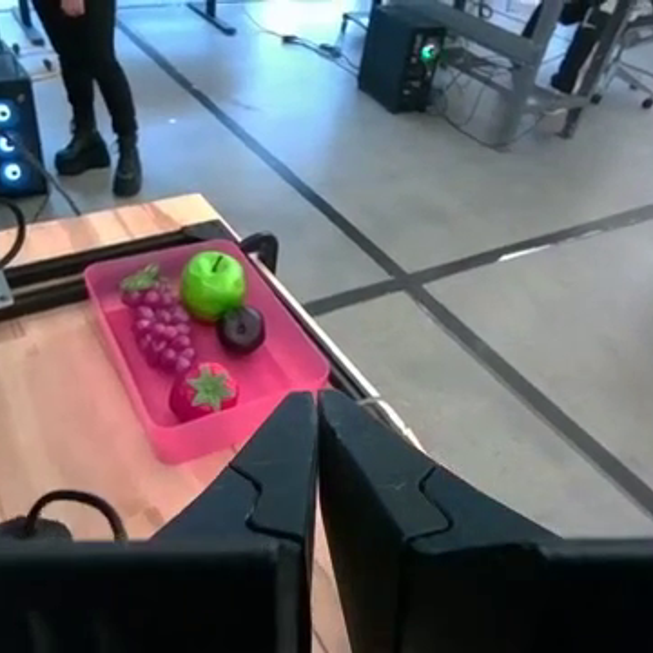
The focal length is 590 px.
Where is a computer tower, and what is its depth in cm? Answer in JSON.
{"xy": [405, 35], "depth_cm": 326.1}
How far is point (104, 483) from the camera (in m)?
0.540
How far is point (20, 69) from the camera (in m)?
2.210
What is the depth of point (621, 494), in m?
1.626
